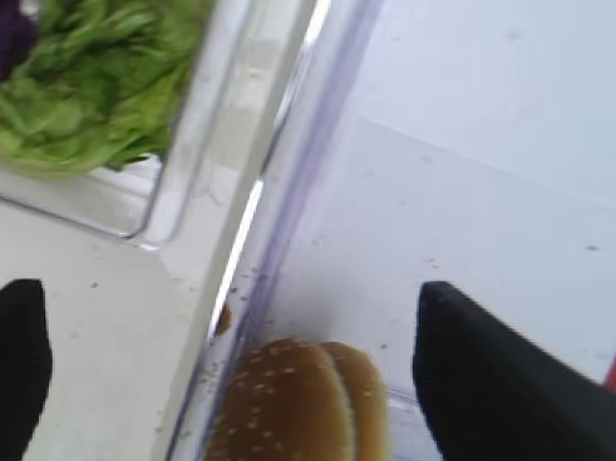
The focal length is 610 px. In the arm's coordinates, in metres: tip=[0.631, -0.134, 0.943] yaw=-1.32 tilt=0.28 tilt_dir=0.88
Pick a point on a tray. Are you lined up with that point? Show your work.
Tray: at (136, 203)
Going straight down, the gripper lands at: (291, 176)
Error right in the picture ≈ -0.074 m
Error up in the picture ≈ -0.015 m
Picture right, in the arm's axes = (cos(yaw), sin(yaw)) = (cos(-1.32), sin(-1.32)) = (0.248, -0.969)
Picture up, in the arm's axes = (-sin(yaw), cos(yaw)) = (0.969, 0.248)
Move = error right × picture right + error up × picture up = -0.074 × (0.248, -0.969) + (-0.015) × (0.969, 0.248) = (-0.033, 0.068) m
Target = tip + move = (0.631, -0.134) + (-0.033, 0.068) = (0.598, -0.066) m
Length of the move = √((-0.033)² + 0.068²) = 0.076 m
Lined up (within 0.02 m)? 0.076 ≥ 0.02, so no
